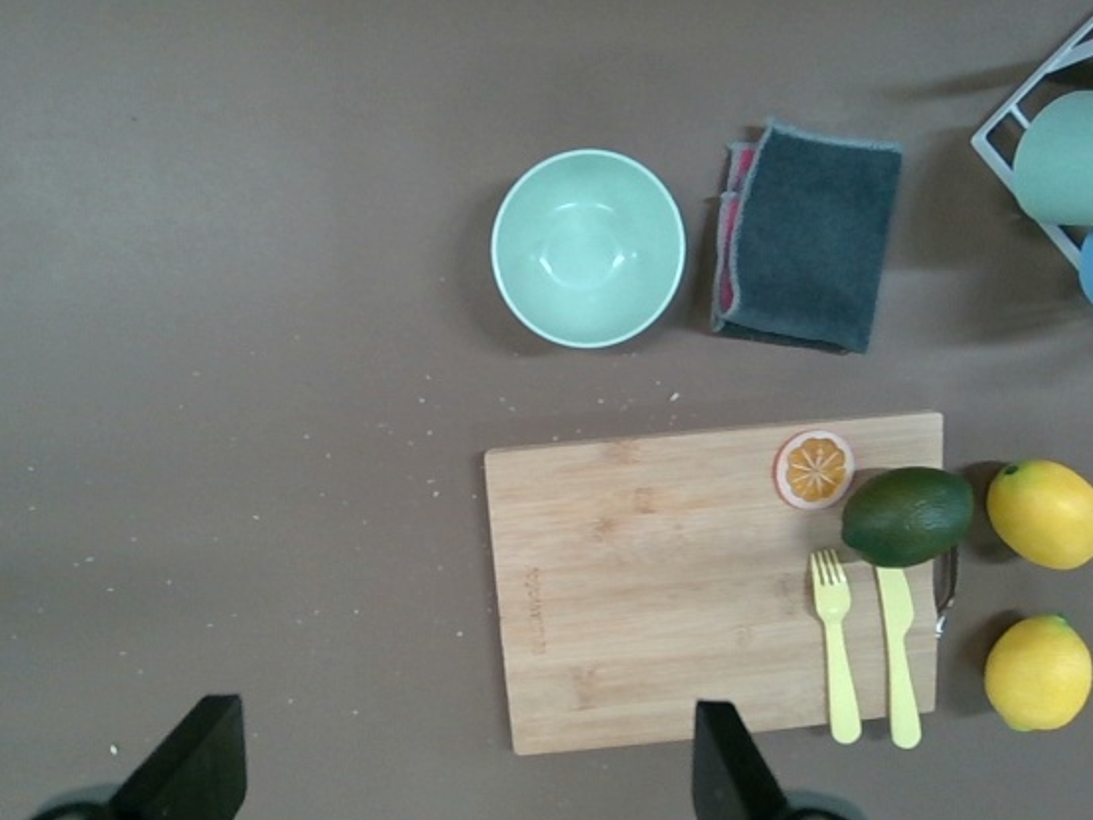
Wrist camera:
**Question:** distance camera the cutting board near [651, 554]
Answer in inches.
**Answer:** I'd estimate 21.9 inches.

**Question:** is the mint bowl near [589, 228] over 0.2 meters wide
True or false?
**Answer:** false

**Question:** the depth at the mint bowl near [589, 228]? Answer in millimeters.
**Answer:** Around 508 millimeters.

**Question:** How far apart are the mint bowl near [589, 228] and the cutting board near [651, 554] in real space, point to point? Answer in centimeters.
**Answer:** Around 23.4 centimeters, point to point.

